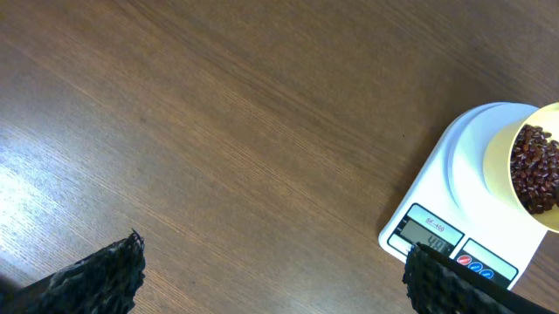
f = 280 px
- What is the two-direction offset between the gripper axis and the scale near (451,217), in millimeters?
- The gripper should go 187 mm to the right and 122 mm down.
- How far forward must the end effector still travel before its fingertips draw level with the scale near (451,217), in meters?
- About 0.177 m along the axis.
